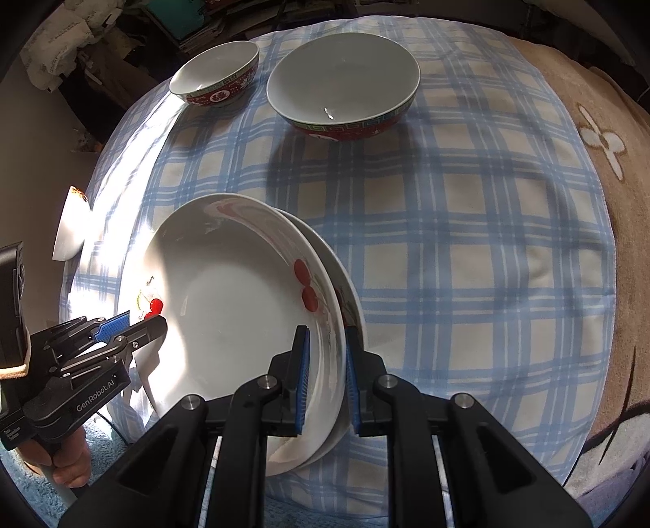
Prompt: how about the large bowl, is it farther than 7 centimetres from the camera
Yes or no?
Response: yes

Prompt: Give the pixel coordinates of a small bowl.
Response: (215, 73)

Prompt: Could you estimate how far the surface at (451, 153) is from the camera? Round it. Write numbers in words.
Response: fifteen centimetres

Prompt: Please tell me the depth of the surface at (425, 202) as seen from the camera. Round it. Write numbers in words.
Response: fifteen centimetres

